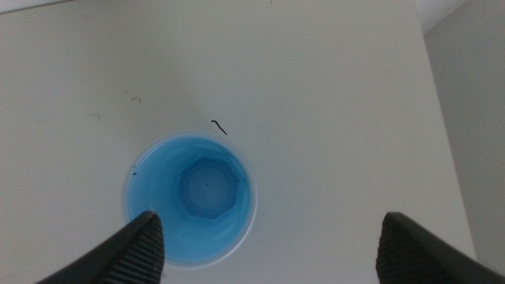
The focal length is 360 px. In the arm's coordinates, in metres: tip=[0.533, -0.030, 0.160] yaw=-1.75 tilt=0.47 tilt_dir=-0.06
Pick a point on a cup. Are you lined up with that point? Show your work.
Cup: at (190, 199)
Where the gripper would land: (273, 204)
Error right in the picture ≈ -0.065 m
Error up in the picture ≈ 0.002 m
Picture right, in the arm's axes = (cos(yaw), sin(yaw)) = (cos(-1.75), sin(-1.75)) = (-0.178, -0.984)
Picture up, in the arm's axes = (-sin(yaw), cos(yaw)) = (0.984, -0.178)
Move = error right × picture right + error up × picture up = -0.065 × (-0.178, -0.984) + 0.002 × (0.984, -0.178) = (0.014, 0.064) m
Goal = tip + move = (0.533, -0.030) + (0.014, 0.064) = (0.547, 0.034) m
Length of the move = √(0.014² + 0.064²) = 0.066 m
Lined up (within 0.02 m)? 0.066 ≥ 0.02, so no
